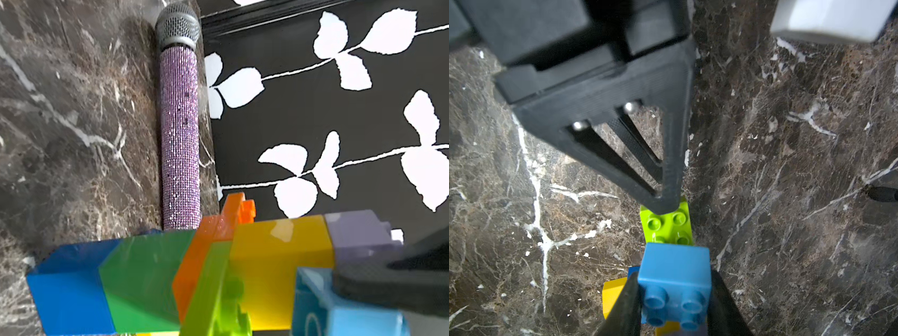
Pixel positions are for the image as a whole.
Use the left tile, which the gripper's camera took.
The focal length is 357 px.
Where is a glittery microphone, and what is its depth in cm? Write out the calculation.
Position in the image: (181, 135)
Opposite edges: (158, 117), (199, 115)
Size in the image = sqrt((199 - 158)^2 + (117 - 115)^2) = 41 px
Real size ≈ 4.1 cm
Distance = focal length * real size / size in the image = 357 * 4.1 / 41 = 35.7 cm
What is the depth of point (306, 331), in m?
0.111
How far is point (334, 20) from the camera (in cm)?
71.6
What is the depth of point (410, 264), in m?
0.110
